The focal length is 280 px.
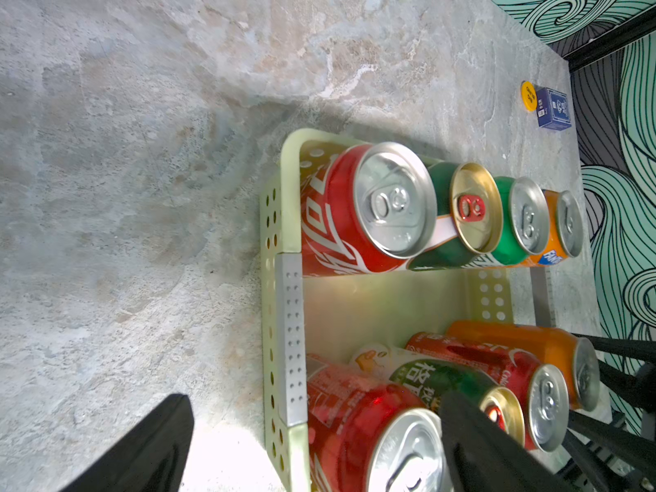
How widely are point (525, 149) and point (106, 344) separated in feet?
2.008

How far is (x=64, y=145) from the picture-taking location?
160mm

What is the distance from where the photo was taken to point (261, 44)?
237mm

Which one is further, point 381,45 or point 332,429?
point 381,45

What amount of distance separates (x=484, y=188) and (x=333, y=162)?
10.6cm

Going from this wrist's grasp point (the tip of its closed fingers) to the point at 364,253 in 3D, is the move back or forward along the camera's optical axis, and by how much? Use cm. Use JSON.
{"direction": "forward", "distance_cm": 3.8}

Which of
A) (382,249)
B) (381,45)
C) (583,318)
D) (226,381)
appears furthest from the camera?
(583,318)

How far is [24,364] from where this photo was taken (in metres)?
0.140

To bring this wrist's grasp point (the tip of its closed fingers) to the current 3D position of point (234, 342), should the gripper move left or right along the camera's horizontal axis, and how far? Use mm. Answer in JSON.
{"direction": "left", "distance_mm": 64}

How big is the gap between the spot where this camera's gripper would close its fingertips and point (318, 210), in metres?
0.081

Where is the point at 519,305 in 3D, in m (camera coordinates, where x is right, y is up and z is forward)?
(0.215, -0.063, 0.319)

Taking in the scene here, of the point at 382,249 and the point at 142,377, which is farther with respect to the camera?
the point at 142,377

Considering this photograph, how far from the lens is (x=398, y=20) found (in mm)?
340

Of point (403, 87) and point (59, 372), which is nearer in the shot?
point (59, 372)

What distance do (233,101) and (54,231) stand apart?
0.480ft

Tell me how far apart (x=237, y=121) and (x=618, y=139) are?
80.2 cm

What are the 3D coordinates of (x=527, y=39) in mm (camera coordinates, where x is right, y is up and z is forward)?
(370, 359, 537)

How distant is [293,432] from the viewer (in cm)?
12.9

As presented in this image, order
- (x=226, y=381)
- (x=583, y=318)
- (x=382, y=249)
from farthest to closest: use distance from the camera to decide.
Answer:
1. (x=583, y=318)
2. (x=226, y=381)
3. (x=382, y=249)

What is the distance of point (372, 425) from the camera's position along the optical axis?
4.84 inches

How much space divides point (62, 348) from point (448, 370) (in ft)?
0.751

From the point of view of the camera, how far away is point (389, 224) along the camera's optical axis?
0.442ft

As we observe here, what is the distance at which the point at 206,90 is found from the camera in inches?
8.19

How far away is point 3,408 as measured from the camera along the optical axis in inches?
5.28

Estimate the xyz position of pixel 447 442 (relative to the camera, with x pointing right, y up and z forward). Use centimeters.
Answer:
(3.9, -6.1, 9.1)

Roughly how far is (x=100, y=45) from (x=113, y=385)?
0.203 meters

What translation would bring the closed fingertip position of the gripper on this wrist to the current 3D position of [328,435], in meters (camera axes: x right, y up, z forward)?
(0.005, -0.035, 0.039)
